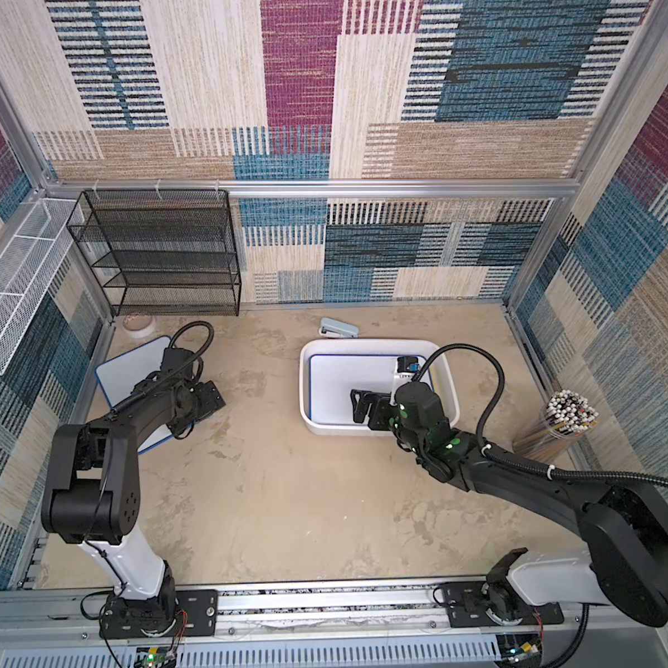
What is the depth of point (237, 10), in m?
0.712
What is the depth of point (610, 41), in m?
0.771
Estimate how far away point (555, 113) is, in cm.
86.1
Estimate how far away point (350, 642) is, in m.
0.732
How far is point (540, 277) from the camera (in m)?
1.137
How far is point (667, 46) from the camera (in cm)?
74.1
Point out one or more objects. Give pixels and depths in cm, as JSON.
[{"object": "aluminium front rail", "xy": [301, 614], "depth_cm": 75.8}, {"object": "tape roll", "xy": [134, 324], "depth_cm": 119.2}, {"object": "cup of pencils", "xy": [565, 415], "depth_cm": 78.9}, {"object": "black wire mesh shelf", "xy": [152, 252], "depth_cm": 111.8}]
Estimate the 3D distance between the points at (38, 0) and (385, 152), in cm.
67.9
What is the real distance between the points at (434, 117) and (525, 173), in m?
0.275
